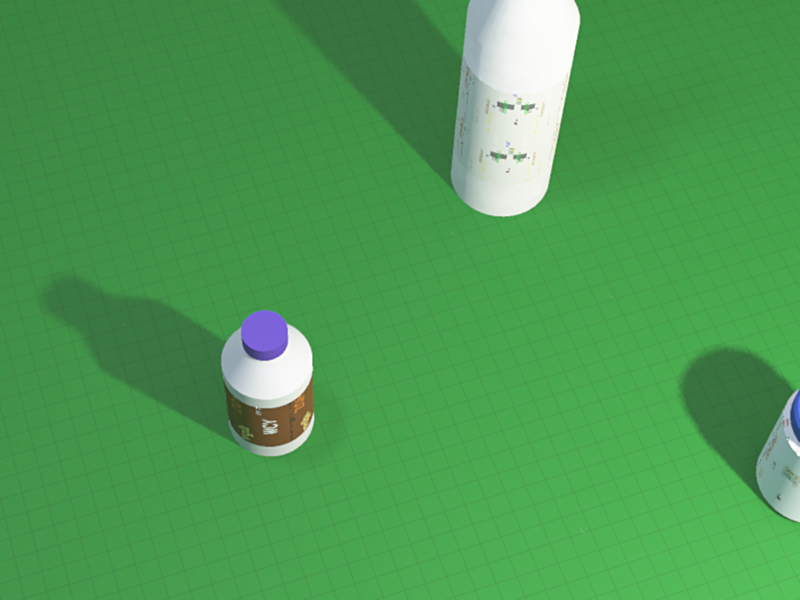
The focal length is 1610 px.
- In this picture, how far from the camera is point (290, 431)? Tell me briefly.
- The depth is 109.4 centimetres.
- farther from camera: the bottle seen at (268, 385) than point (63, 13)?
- no
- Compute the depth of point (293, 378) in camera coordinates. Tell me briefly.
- 104.6 centimetres from the camera.
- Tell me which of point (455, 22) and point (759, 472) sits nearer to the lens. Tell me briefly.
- Point (759, 472) is the nearer one.
